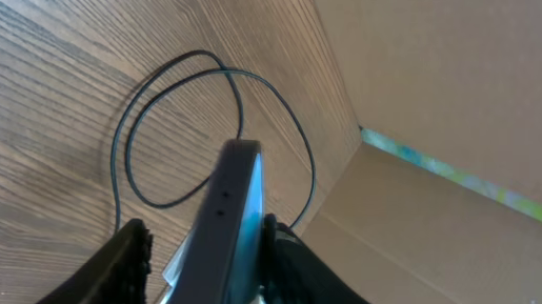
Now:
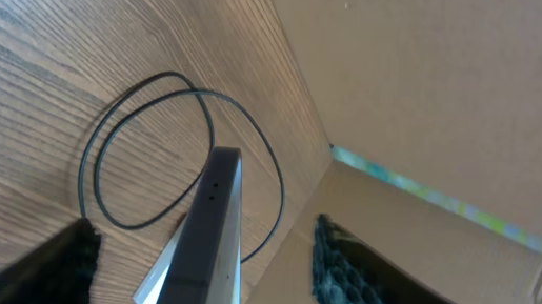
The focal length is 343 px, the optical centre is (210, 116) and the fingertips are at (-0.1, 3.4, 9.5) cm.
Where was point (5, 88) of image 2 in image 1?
[40, 66]
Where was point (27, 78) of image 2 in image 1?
[61, 56]
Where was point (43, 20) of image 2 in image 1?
out of view
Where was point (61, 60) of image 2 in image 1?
[93, 38]
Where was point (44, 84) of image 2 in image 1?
[77, 62]
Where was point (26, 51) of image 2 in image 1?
[60, 28]
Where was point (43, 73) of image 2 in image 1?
[76, 51]
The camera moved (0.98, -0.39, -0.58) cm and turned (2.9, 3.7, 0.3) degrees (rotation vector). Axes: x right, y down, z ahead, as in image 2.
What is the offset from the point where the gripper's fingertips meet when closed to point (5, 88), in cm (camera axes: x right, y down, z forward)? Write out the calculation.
Match in image 1: (40, 66)
Lens distortion: small
Corrected for the turn = (40, 66) rotated by (-2.9, -3.7, -0.3) degrees = (12, 83)
Disparity in x = 12 − 5 = 7 px, too small to triangulate
Depth ≈ 28.6 cm
Right of the camera = (x − centre x) × depth / focal length = (5 − 210) × 28.6 / 343 = -17.1 cm
Down from the camera = (y − centre y) × depth / focal length = (88 − 116) × 28.6 / 343 = -2.3 cm
Offset = (right, down, depth) − fingertips = (-17.1, -2.3, 28.6) − (-0.1, 3.4, 9.5) = (-17.0, -5.7, 19.1) cm
Between the fingers? no
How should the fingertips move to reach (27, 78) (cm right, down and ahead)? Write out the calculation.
Match in image 1: (61, 56)
Lens distortion: small
Corrected for the turn = (61, 56) rotated by (-2.9, -3.7, -0.3) degrees = (35, 73)
Disparity in x = 35 − 27 = 8 px, too small to triangulate
Depth ≈ 29.6 cm
Right of the camera = (x − centre x) × depth / focal length = (27 − 210) × 29.6 / 343 = -15.8 cm
Down from the camera = (y − centre y) × depth / focal length = (78 − 116) × 29.6 / 343 = -3.3 cm
Offset = (right, down, depth) − fingertips = (-15.8, -3.3, 29.6) − (-0.1, 3.4, 9.5) = (-15.7, -6.7, 20.1) cm
Between the fingers? no
